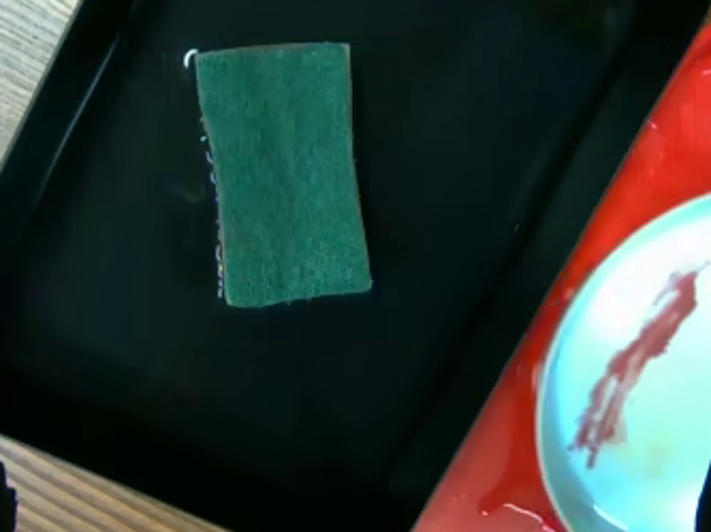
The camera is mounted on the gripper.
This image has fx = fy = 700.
What's the lateral misalignment of the black tray at (528, 116) relative to the jaws? I need it in cm. -> 7.0 right
30 cm forward along the gripper axis — would that still leave it short of the black tray at (528, 116)? -> nope
